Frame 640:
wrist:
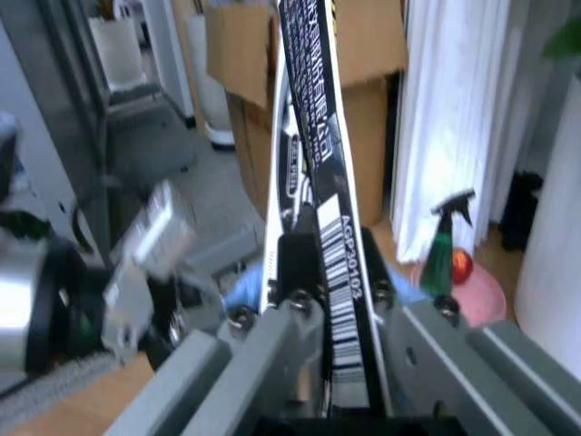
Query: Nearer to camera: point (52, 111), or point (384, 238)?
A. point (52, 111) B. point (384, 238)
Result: A
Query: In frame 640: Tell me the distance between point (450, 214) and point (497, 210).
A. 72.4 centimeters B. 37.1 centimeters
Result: B
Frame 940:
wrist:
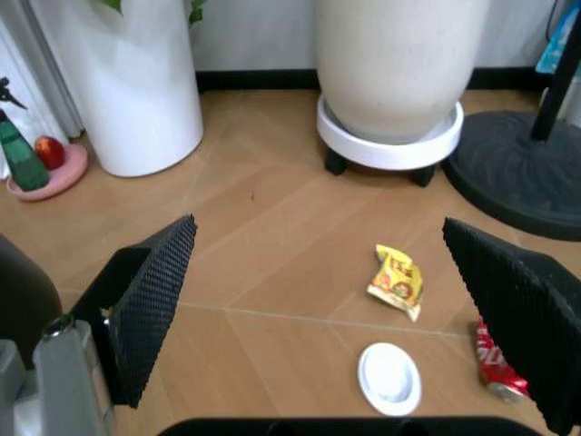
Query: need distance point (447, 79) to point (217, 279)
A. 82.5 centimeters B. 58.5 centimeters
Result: B
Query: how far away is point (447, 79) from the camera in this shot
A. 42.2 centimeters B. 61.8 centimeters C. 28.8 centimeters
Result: B
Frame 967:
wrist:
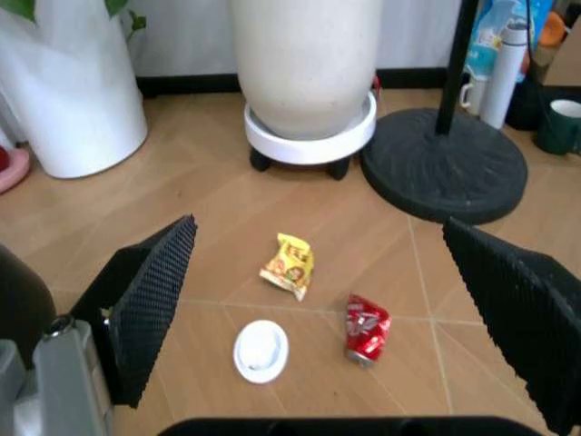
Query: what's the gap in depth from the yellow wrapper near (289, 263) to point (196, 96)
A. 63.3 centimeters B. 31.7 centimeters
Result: A
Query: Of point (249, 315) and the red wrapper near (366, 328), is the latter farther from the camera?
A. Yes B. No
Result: B
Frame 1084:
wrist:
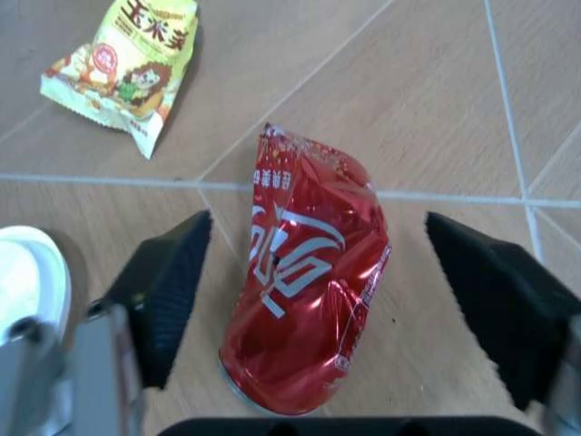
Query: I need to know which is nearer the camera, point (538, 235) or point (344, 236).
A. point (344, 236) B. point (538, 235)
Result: A
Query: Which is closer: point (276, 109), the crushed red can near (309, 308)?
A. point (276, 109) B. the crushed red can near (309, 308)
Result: B
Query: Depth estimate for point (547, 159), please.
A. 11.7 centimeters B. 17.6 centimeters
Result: B
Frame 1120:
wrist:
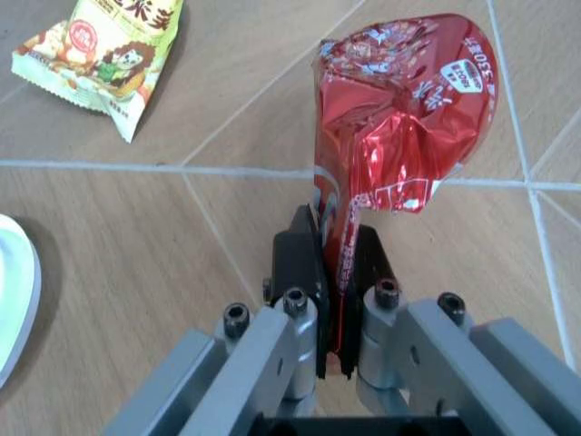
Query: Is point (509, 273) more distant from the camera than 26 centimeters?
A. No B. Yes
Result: A
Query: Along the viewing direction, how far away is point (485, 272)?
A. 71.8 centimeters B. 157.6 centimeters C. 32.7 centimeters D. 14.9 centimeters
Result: D
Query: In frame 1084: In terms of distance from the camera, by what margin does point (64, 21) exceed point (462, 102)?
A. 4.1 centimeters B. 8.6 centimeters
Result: B
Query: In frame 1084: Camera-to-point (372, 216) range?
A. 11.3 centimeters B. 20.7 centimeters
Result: A
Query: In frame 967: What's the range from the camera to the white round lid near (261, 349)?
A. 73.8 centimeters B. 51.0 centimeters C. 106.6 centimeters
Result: B
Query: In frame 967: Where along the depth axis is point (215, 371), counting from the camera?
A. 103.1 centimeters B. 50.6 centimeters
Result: B
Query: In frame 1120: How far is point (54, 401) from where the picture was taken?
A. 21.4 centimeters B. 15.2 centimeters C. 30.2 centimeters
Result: B
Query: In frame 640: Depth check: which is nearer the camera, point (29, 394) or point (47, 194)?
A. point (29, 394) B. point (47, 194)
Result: B
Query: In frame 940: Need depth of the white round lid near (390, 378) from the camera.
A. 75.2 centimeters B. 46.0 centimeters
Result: B
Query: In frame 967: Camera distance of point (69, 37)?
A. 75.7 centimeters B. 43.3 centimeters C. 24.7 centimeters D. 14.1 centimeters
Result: A
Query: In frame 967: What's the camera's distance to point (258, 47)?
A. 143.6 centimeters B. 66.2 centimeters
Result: B
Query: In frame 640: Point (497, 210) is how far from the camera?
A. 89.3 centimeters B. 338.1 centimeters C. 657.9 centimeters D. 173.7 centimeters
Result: A
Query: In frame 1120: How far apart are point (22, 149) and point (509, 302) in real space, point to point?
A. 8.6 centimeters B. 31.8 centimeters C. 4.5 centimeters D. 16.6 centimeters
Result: B
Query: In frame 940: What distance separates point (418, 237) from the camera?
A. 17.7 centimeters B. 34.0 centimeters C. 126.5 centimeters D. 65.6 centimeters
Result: D
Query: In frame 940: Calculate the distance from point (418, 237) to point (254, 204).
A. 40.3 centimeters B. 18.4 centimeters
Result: A
